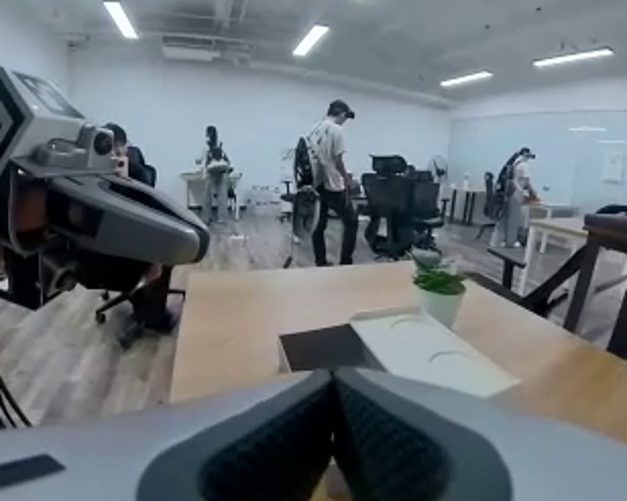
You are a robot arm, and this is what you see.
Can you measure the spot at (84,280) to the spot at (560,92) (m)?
Around 6.33 m.
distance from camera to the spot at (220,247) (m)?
Around 3.66 m.
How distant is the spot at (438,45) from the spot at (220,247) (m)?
Around 5.42 m.
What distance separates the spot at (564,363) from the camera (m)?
Around 0.49 m.
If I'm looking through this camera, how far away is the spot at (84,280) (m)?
Around 0.21 m.
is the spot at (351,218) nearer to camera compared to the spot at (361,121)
Yes.
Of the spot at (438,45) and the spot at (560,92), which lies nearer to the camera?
The spot at (560,92).
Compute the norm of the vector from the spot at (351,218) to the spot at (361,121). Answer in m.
Around 3.37 m.
